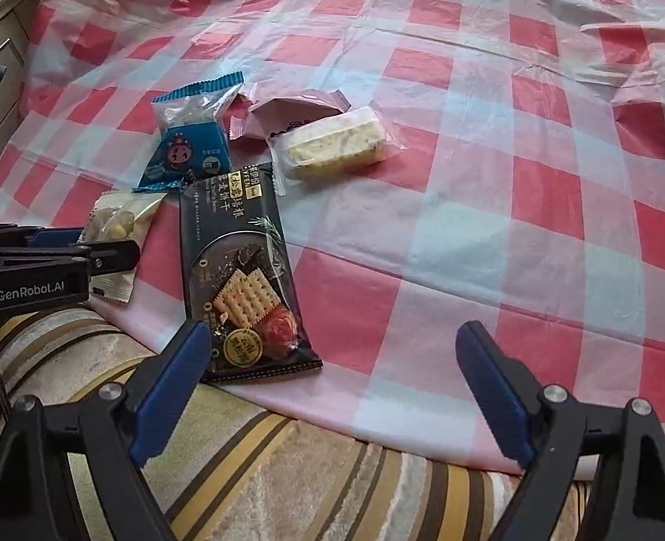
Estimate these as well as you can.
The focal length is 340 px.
How far does the camera sit from the spot at [537, 352] in meters? Reply in plain English.
Answer: Around 0.153 m.
Of the spot at [312, 315] and the spot at [421, 88], which lies nearer to the camera? Reply in plain English.
Answer: It looks like the spot at [312, 315] is nearer.
distance camera the spot at [607, 168]
(Unit: meters) Reply in plain English.
Answer: Maybe 0.193 m.
Estimate the camera's range to the spot at [585, 434]. (Unit: meters) Reply in plain English.
Answer: The depth is 0.057 m.
Which is the more faraway one, the spot at [164, 474] or the spot at [215, 21]? Reply in plain English.
Answer: That would be the spot at [215, 21].
how far is it the spot at [421, 88] to the spot at [312, 315]
(Unit: meters) Reply in plain English.
Answer: About 0.194 m apart.
